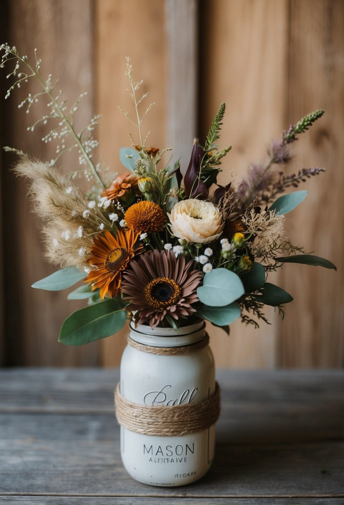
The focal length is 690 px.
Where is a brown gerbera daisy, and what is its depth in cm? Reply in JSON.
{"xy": [161, 287], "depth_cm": 69.3}
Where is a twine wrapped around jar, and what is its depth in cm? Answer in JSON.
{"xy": [168, 413], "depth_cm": 71.7}
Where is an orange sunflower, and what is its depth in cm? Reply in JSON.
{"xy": [111, 261], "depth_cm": 70.3}
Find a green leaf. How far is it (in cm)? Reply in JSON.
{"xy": [93, 322], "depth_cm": 72.2}
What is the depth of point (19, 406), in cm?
95.4
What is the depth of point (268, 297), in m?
0.720
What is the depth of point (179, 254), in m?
0.710
